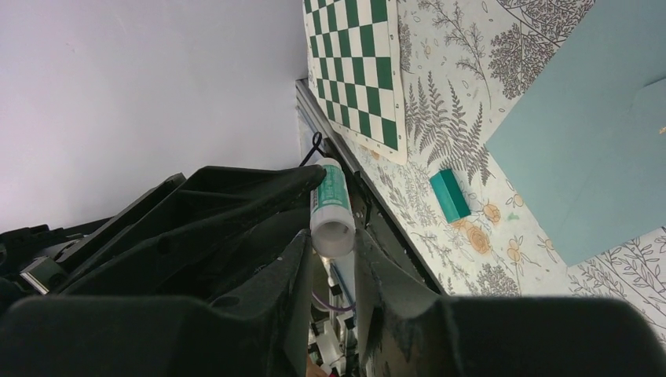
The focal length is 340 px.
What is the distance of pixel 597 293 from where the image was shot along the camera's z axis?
223 mm

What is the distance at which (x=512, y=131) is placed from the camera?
25.1cm

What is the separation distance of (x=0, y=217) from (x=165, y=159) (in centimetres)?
37.3

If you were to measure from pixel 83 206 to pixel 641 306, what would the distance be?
1.01 m

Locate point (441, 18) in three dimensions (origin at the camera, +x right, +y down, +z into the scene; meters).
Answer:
(0.090, -0.149, 0.289)

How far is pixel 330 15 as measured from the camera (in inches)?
19.85

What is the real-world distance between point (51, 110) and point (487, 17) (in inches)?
30.36

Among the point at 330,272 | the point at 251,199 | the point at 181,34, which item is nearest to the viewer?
the point at 251,199

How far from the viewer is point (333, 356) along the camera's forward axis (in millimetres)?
1113

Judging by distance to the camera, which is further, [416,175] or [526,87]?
[416,175]

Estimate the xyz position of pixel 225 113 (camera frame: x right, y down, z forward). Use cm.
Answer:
(-26.1, -18.5, 79.4)

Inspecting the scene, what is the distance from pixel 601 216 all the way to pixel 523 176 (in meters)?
0.06

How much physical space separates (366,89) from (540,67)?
10.54 inches

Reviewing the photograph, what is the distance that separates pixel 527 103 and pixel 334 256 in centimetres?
18.1

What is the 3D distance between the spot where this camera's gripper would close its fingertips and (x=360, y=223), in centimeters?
46.7

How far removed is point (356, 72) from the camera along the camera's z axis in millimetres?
472

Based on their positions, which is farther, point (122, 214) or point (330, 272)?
point (330, 272)

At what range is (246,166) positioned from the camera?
3.040 ft

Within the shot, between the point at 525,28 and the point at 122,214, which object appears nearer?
the point at 122,214

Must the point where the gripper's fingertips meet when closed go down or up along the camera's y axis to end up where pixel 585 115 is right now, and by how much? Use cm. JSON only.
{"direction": "up", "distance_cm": 6.3}

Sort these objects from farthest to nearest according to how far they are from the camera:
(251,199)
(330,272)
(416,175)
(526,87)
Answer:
(330,272) → (416,175) → (526,87) → (251,199)

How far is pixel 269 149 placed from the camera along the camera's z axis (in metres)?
0.92

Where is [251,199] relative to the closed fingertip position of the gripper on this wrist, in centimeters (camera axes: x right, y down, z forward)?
(-4.2, -1.4, 2.4)

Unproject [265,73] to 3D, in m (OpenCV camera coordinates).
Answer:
(-0.160, -0.268, 0.764)

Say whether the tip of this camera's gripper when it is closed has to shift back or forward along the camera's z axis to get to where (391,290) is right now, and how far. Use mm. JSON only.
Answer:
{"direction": "back", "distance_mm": 71}

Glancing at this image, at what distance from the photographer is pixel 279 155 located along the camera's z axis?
94.8 cm

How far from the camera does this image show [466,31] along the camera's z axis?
266mm
